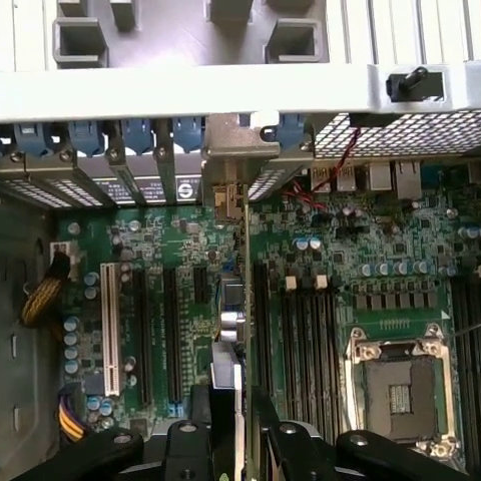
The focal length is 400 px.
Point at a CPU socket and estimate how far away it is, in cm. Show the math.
Location: (398, 386)
Edges: (346, 397), (453, 390)
Span in pixels = √((453 − 346)² + (397 − 390)²) = 107 px
Physical span ≈ 7.8 cm
Depth = focal length × physical span ÷ span in pixels = 400 × 7.8 ÷ 107 = 29.2 cm
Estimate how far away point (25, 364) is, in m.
0.224
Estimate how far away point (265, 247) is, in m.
0.278
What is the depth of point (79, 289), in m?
0.268
